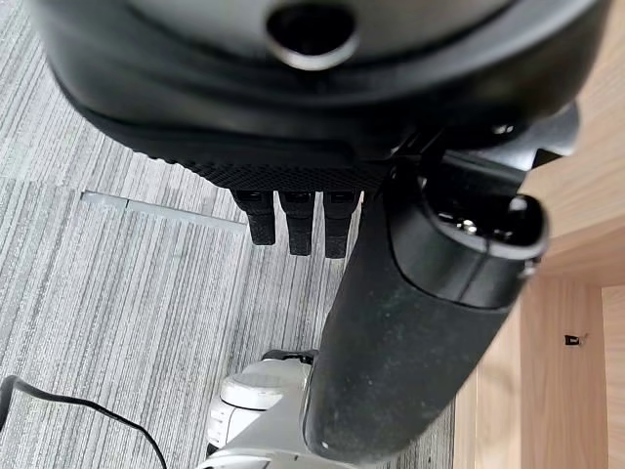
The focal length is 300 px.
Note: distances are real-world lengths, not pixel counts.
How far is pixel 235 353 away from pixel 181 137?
0.617 meters

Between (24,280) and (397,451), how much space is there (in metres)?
0.775

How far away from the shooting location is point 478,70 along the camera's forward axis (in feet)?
0.159

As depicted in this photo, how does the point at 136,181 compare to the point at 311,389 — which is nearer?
the point at 311,389

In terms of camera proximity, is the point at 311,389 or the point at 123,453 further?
the point at 123,453

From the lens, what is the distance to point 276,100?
52 millimetres

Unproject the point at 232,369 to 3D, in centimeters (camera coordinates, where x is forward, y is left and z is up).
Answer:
(60.0, 18.8, -24.9)

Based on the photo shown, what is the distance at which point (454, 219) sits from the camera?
0.062m

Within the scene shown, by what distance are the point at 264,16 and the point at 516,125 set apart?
48 mm

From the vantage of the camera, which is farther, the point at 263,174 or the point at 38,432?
the point at 38,432

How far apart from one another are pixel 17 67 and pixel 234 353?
0.813m

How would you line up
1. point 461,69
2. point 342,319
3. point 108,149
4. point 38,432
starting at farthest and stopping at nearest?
point 108,149 → point 38,432 → point 342,319 → point 461,69

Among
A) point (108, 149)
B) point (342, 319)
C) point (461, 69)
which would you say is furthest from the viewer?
point (108, 149)

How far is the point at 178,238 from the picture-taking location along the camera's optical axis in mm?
637

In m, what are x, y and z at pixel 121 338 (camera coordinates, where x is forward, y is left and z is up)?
(0.579, 0.397, -0.179)

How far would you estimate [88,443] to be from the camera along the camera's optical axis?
0.533 meters

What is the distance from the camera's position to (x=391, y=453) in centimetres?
8.3

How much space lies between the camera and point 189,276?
0.624m

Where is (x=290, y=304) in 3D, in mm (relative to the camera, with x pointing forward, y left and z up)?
(648, 79, -127)

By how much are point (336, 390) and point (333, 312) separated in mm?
21

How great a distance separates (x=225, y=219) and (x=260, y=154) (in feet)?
2.097

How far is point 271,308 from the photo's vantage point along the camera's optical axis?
63.9 cm

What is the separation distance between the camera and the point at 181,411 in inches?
22.45
